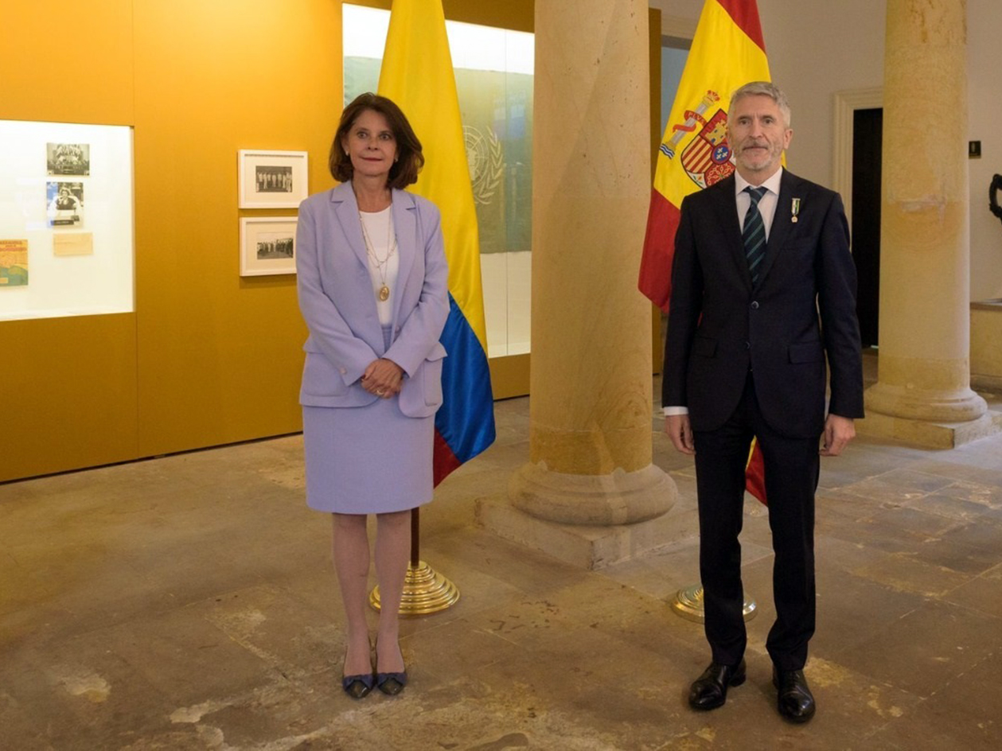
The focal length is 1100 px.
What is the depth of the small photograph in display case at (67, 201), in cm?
610.9
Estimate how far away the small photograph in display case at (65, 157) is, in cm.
608.6
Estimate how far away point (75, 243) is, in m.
6.172
